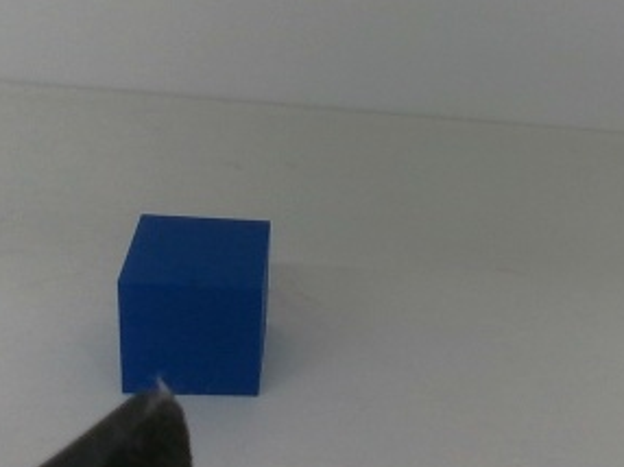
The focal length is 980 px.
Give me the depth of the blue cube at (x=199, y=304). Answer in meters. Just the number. 0.36
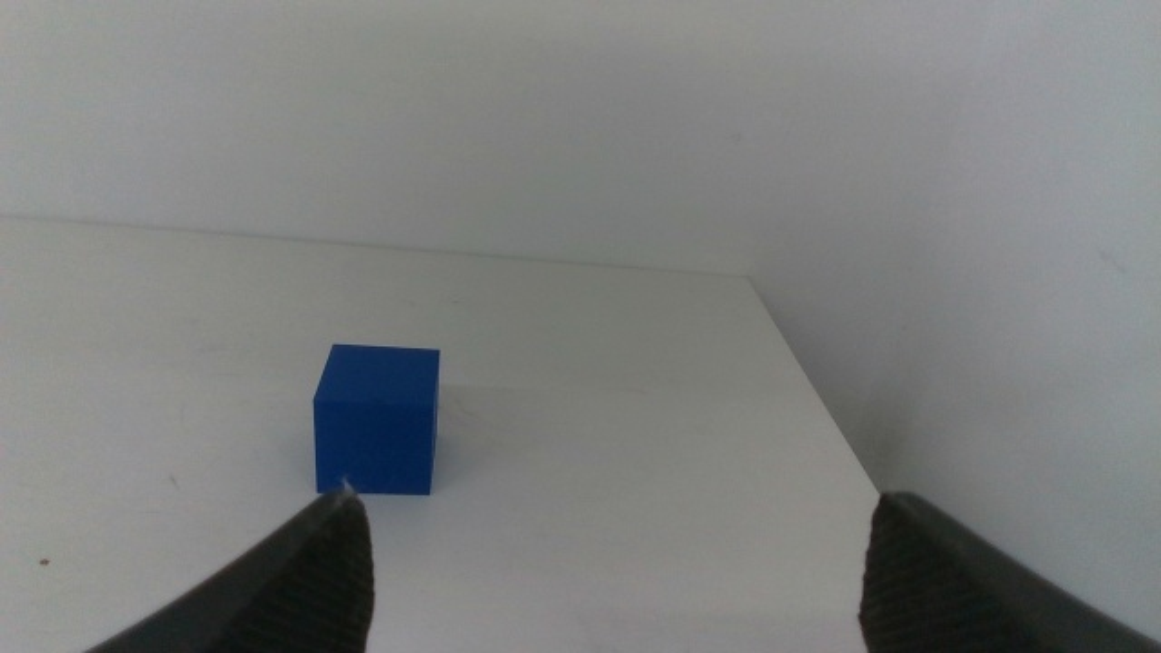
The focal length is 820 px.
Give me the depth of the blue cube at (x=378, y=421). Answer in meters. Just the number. 0.36
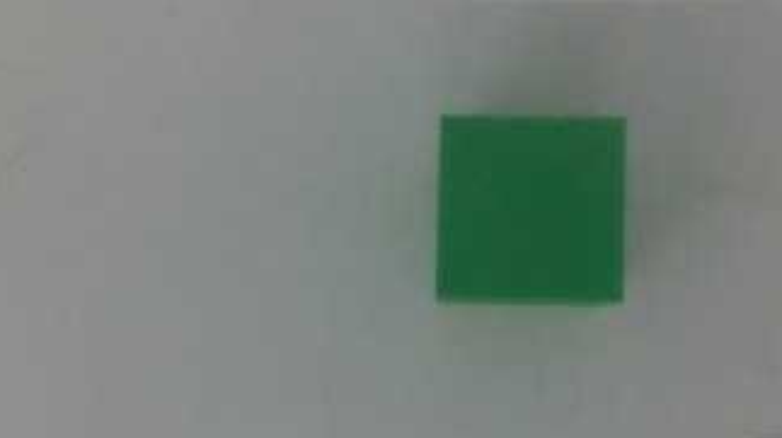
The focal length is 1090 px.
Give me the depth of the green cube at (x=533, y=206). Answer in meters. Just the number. 0.28
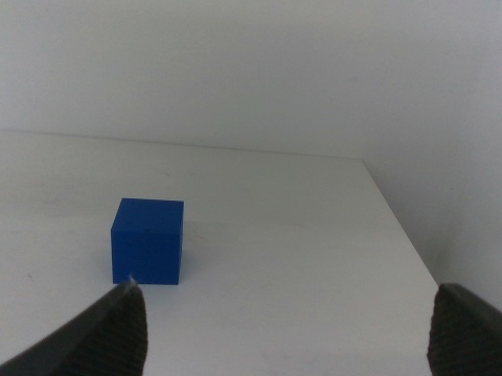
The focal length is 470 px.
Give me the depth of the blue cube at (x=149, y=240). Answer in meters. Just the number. 0.36
